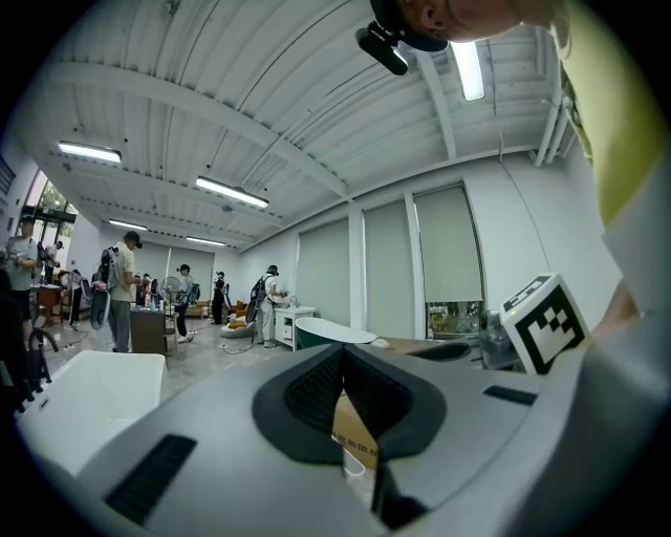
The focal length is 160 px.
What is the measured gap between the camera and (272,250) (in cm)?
436.9

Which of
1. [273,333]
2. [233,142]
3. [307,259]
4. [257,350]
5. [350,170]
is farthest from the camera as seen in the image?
[307,259]

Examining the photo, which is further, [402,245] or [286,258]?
[286,258]

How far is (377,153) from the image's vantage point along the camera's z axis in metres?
1.878

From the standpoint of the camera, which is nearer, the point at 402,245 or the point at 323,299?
the point at 402,245

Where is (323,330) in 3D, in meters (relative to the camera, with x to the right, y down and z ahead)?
(-0.258, 1.025, 2.446)

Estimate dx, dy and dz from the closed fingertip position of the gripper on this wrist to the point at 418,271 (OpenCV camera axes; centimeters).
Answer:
(106.2, -0.4, 189.7)

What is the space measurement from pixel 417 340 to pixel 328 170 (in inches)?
104.94

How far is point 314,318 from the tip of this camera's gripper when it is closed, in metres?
2.747

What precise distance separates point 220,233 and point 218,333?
2.835m

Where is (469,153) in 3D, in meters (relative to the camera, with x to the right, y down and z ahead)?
(1.671, -1.471, 1.429)

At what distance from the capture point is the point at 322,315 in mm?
3041

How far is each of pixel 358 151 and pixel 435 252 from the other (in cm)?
173.5

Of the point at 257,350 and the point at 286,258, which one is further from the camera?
the point at 286,258

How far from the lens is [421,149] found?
67.34 inches

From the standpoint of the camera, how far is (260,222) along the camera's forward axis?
3860 mm

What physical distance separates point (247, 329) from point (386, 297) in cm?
315.0

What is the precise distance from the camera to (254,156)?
5.849 ft

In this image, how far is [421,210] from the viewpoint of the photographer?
2143 millimetres

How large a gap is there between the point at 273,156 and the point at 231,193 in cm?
86.9

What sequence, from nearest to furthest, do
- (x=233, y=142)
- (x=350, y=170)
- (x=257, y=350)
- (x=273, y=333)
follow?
(x=233, y=142)
(x=350, y=170)
(x=257, y=350)
(x=273, y=333)

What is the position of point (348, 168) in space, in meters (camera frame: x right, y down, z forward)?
(0.140, -1.519, 2.191)

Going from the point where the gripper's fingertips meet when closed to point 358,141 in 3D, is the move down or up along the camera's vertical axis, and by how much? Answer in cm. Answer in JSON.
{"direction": "up", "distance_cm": 165.3}

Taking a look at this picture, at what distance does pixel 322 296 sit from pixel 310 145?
100.65 inches

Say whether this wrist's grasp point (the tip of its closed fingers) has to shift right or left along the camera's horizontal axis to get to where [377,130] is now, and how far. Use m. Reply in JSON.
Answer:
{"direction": "right", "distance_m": 0.450}

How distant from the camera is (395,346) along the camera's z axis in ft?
4.856

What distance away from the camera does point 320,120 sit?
4.549 feet
